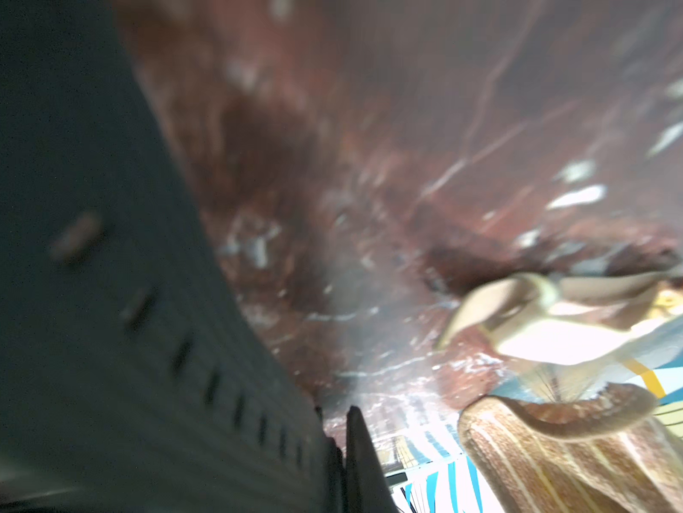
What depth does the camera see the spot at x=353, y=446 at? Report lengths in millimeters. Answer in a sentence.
The spot at x=353, y=446 lies at roughly 75 mm from the camera.
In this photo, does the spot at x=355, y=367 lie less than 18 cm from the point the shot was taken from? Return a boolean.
true
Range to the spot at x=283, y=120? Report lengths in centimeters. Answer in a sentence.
The camera sees the spot at x=283, y=120 at a depth of 2.9 cm.
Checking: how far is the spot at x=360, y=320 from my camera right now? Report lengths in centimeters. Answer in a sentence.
The depth of the spot at x=360, y=320 is 6.4 cm.
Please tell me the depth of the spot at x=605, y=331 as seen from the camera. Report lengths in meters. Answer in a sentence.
From where the picture was taken, the spot at x=605, y=331 is about 0.064 m away.
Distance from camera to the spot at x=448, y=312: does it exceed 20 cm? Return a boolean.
false
